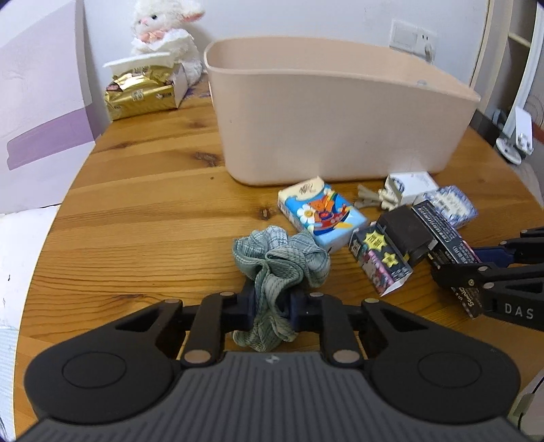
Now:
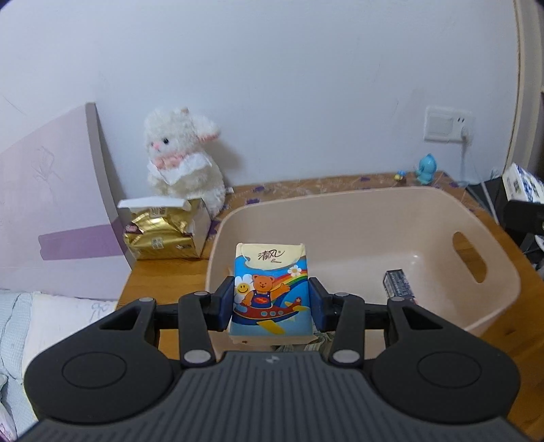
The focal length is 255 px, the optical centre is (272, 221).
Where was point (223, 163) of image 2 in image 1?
[201, 46]
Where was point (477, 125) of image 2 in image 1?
[441, 46]
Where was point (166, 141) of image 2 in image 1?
[154, 17]
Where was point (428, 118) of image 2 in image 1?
[393, 28]
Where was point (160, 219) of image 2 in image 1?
[142, 76]
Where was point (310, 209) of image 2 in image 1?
[289, 46]
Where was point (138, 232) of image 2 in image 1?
[118, 90]
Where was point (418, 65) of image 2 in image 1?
out of view
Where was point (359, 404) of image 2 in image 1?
on the gripper
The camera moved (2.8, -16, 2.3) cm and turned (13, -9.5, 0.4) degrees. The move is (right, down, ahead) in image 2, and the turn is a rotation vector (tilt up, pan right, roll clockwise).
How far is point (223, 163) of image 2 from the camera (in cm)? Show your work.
In image 1: (201, 46)
Lens distortion: too large to triangulate
Depth ≈ 57.3 cm
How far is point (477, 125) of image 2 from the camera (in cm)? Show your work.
In image 1: (441, 46)
Lens distortion: too large to triangulate
Depth ≈ 51.6 cm
